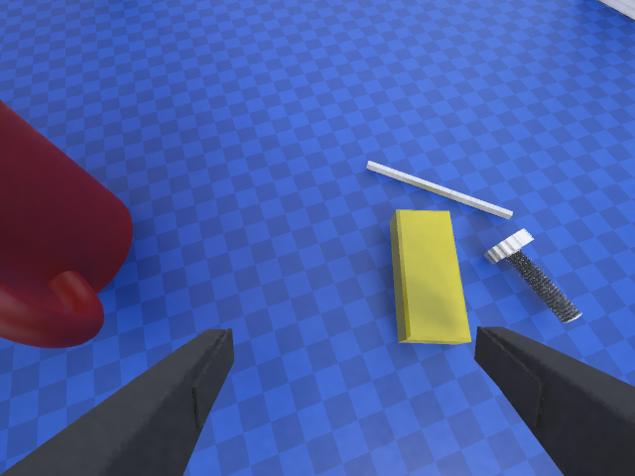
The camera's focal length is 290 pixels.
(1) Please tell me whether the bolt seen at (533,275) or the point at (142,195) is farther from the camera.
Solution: Of the bolt seen at (533,275) and the point at (142,195), the camera is farther from the point at (142,195).
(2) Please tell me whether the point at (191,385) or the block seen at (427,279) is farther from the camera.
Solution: Of the point at (191,385) and the block seen at (427,279), the camera is farther from the block seen at (427,279).
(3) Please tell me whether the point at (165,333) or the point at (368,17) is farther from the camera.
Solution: Of the point at (165,333) and the point at (368,17), the camera is farther from the point at (368,17).
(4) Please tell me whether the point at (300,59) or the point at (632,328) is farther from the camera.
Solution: Of the point at (300,59) and the point at (632,328), the camera is farther from the point at (300,59).
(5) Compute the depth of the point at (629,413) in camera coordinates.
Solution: The distance from the camera to the point at (629,413) is 1.9 in.
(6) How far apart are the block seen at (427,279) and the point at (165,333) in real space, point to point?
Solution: From the block seen at (427,279) to the point at (165,333) it is 4.4 in.
